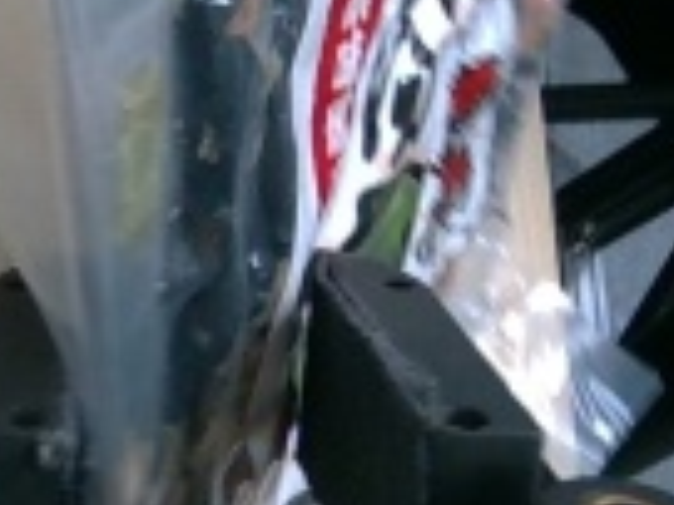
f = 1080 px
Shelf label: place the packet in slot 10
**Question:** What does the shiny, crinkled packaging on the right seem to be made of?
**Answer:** Plastic

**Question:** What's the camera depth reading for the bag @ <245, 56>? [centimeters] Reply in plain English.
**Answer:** The camera's distance to the bag @ <245, 56> comes out to 9.1 cm.

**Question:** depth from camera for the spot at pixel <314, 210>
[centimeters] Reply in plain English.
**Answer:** Measured from the camera, the spot at pixel <314, 210> is 11.4 cm away.

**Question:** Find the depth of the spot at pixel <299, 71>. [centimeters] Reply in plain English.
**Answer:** The spot at pixel <299, 71> has a depth from the camera of 10.0 cm.

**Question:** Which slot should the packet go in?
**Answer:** The packet should go in slot 10.

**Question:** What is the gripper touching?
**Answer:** Packaging

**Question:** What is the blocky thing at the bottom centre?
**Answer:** A black gripper finger

